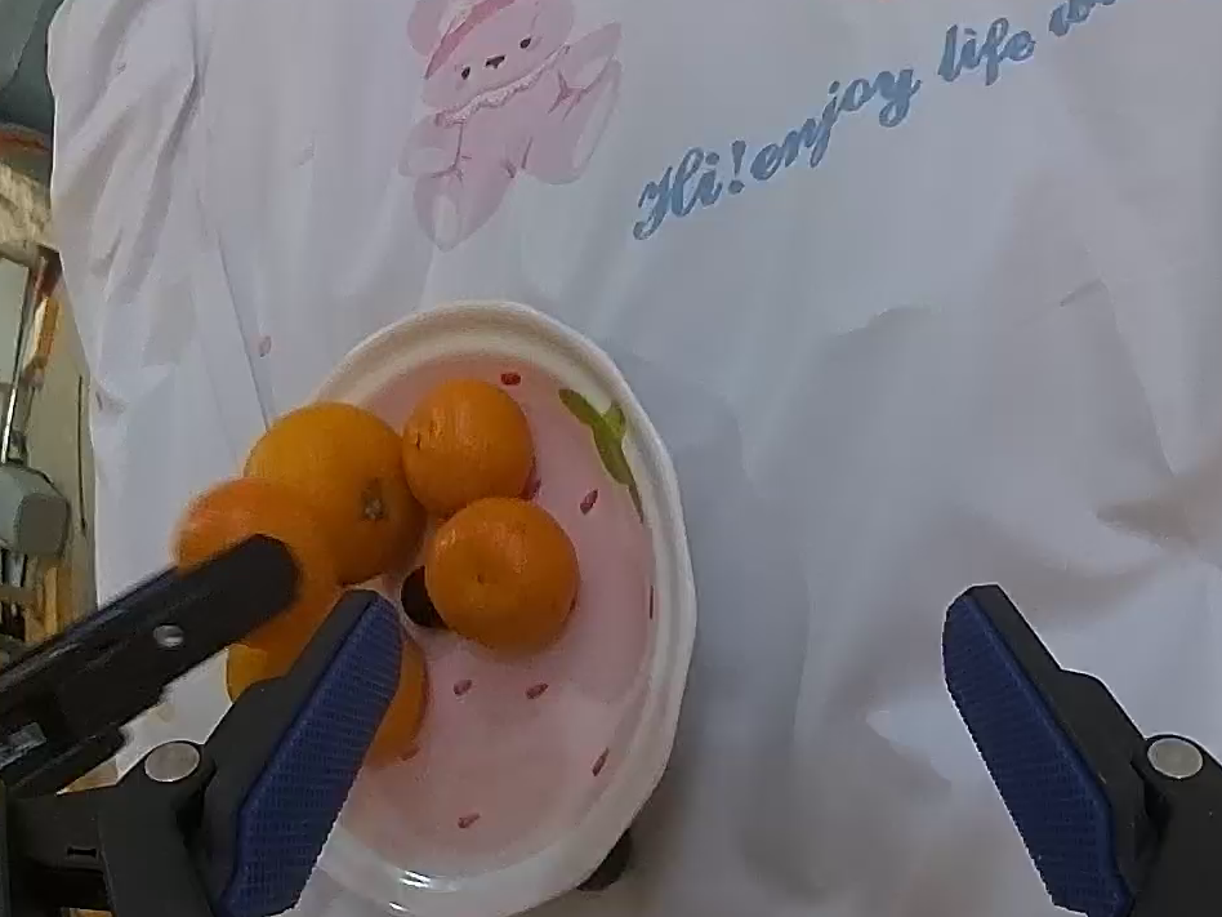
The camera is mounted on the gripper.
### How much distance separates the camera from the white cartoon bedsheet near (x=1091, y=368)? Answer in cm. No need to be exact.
approximately 17 centimeters

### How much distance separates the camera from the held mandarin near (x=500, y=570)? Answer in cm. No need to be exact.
approximately 21 centimeters

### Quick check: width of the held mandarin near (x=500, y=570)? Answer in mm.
approximately 45 millimeters

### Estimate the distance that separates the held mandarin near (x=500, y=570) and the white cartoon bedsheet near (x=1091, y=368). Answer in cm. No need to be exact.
approximately 16 centimeters

